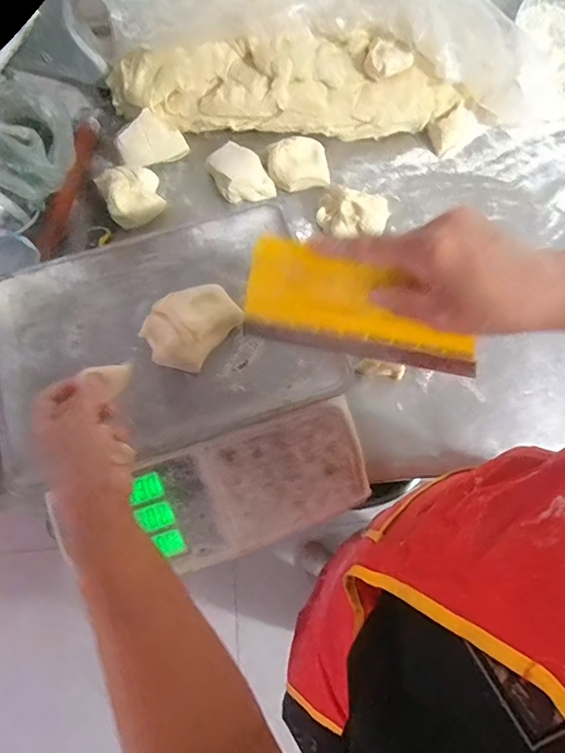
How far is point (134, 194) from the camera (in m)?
0.632
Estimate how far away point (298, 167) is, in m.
0.639
